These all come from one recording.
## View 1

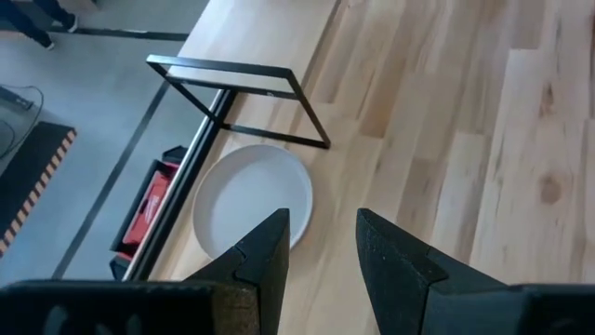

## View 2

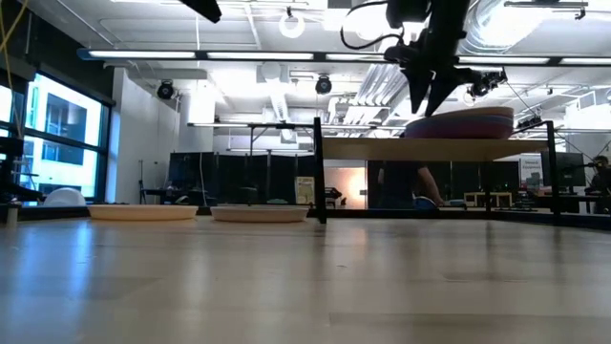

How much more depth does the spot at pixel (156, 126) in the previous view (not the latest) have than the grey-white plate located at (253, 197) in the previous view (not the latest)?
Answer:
roughly 1435mm
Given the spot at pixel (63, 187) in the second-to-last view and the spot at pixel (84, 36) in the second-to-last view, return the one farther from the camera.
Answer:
the spot at pixel (84, 36) in the second-to-last view
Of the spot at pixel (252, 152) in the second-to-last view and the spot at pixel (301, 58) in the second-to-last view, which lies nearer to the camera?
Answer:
the spot at pixel (301, 58) in the second-to-last view
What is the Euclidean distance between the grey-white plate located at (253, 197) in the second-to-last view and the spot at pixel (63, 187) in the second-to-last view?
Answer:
roughly 2077mm
